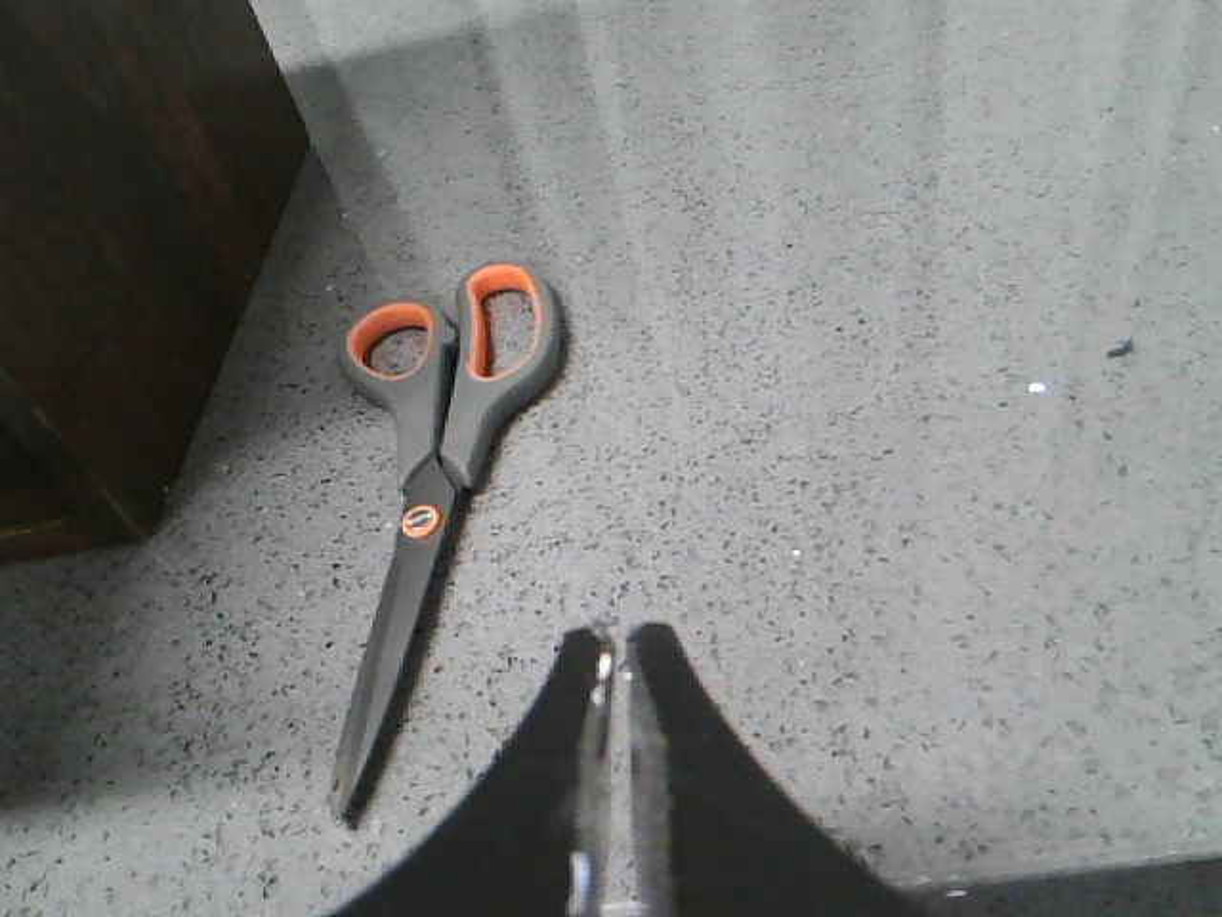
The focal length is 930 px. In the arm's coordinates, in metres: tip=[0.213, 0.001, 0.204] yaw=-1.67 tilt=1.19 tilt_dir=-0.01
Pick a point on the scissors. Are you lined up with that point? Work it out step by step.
Scissors: pixel (451, 405)
Spot straight below the gripper: below the picture
Error right in the picture: about -0.068 m
Error up in the picture: about 0.158 m
Picture right, in the arm's axes = (cos(yaw), sin(yaw)) = (cos(-1.67), sin(-1.67)) = (-0.099, -0.995)
Picture up, in the arm's axes = (-sin(yaw), cos(yaw)) = (0.995, -0.099)
Move = error right * picture right + error up * picture up = -0.068 * (-0.099, -0.995) + 0.158 * (0.995, -0.099) = (0.164, 0.052) m
Goal = tip + move = (0.213, 0.001) + (0.164, 0.052) = (0.377, 0.053) m
Distance to move = sqrt(0.164^2 + 0.052^2) = 0.172 m
Lined up (within 0.02 m)? 0.172 >= 0.02, so no
